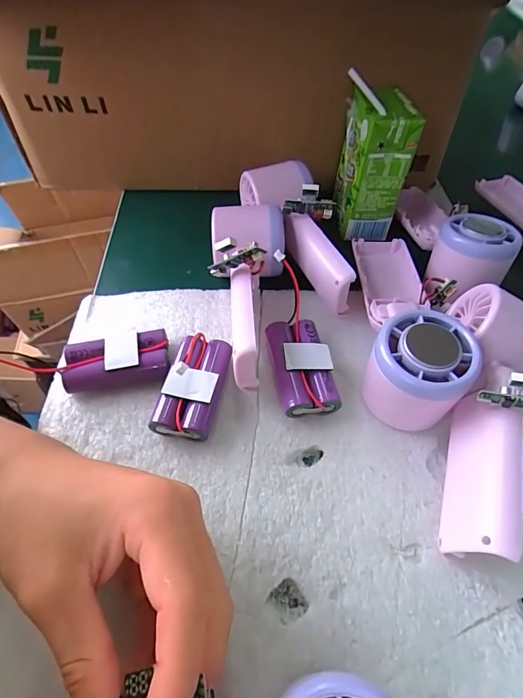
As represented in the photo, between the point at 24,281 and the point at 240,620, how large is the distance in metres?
0.690

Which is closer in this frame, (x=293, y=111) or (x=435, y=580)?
(x=435, y=580)

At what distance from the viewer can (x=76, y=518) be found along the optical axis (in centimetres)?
15.3

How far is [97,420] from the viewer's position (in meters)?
0.252

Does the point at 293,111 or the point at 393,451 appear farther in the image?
the point at 293,111

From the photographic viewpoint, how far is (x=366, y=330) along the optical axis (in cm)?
30.0

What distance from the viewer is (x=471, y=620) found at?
19.1 cm

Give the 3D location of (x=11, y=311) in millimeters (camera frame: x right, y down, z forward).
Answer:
(-453, -68, 730)

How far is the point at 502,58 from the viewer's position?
1.012 metres

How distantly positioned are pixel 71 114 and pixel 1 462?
30.9 centimetres

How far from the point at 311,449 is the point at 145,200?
0.306 metres

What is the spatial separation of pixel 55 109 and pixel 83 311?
180mm

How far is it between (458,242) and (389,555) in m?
0.220

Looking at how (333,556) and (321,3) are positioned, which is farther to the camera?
(321,3)

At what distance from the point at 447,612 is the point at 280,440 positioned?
11.8cm

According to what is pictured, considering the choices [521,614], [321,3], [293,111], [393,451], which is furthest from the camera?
[293,111]

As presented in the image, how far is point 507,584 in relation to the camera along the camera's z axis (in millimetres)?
198

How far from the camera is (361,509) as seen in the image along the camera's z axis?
0.222 meters

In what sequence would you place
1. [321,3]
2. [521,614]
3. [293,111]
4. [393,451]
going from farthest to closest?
[293,111]
[321,3]
[393,451]
[521,614]

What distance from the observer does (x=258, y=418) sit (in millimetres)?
255

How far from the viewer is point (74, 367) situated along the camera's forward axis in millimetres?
254

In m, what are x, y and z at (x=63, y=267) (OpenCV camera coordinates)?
(-0.336, -0.138, 0.683)

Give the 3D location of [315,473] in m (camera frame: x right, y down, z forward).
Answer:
(0.032, 0.073, 0.235)
